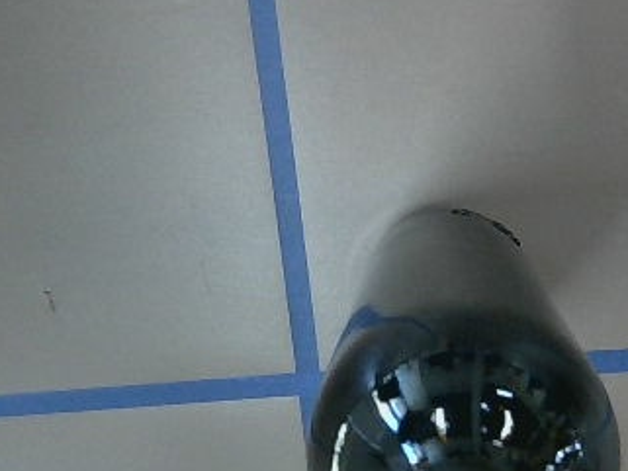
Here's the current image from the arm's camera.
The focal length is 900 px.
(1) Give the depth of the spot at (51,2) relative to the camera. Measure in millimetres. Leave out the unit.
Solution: 356
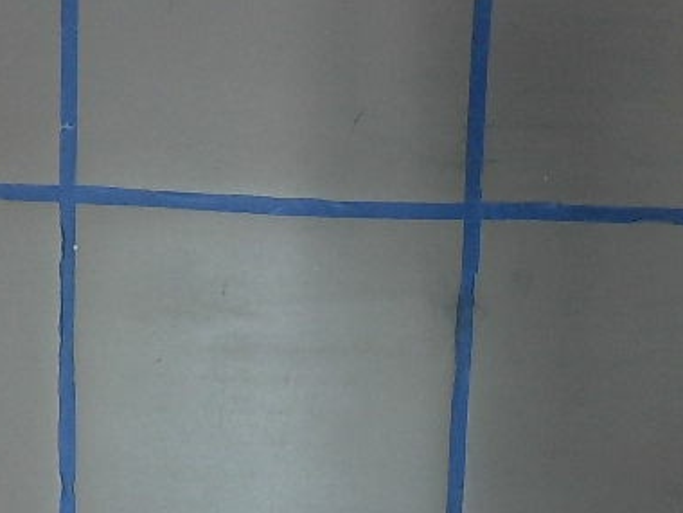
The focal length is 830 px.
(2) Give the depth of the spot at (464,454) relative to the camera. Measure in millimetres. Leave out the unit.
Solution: 509
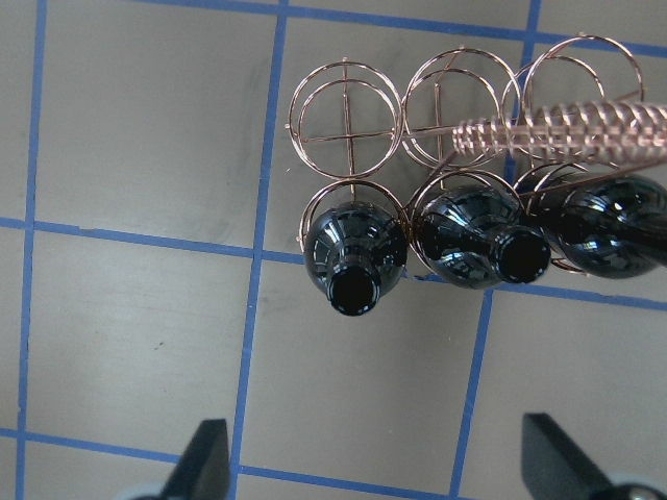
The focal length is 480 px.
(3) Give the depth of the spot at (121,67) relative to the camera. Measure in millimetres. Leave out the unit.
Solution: 479
